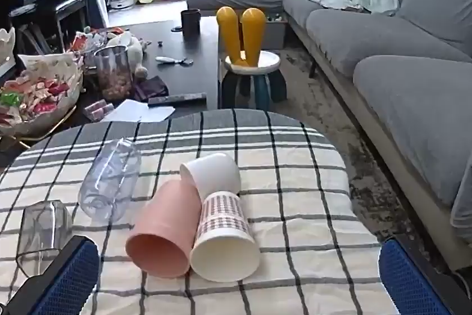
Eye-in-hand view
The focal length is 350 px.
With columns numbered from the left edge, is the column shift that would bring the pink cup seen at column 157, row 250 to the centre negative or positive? positive
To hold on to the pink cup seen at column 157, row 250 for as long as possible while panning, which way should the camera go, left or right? left
